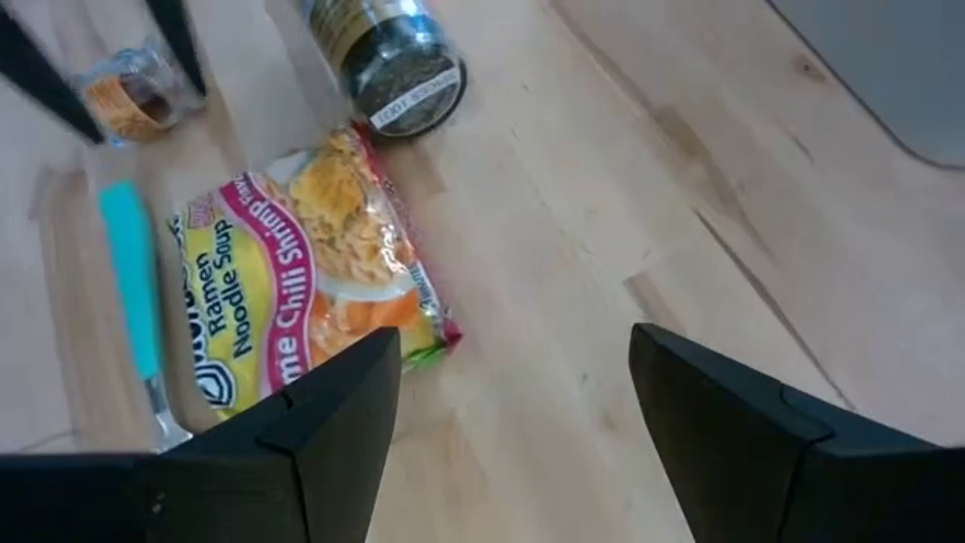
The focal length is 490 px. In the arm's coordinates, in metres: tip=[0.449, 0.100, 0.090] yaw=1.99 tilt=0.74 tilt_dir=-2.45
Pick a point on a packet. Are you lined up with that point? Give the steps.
Packet: pixel (308, 287)
Going straight down, the gripper lands at: (564, 396)
Error right in the image ≈ -0.090 m
Error up in the image ≈ 0.038 m
Image right, in the arm's axes = (cos(yaw), sin(yaw)) = (cos(1.99), sin(1.99)) = (-0.407, 0.913)
Image up, in the arm's axes = (-sin(yaw), cos(yaw)) = (-0.913, -0.407)
Move = error right × image right + error up × image up = -0.090 × (-0.407, 0.913) + 0.038 × (-0.913, -0.407) = (0.002, -0.098) m
Goal = tip + move = (0.449, 0.100) + (0.002, -0.098) = (0.451, 0.002) m
Distance to move = √(0.002² + (-0.098)²) = 0.098 m
Lined up (within 0.02 m)? 0.098 ≥ 0.02, so no
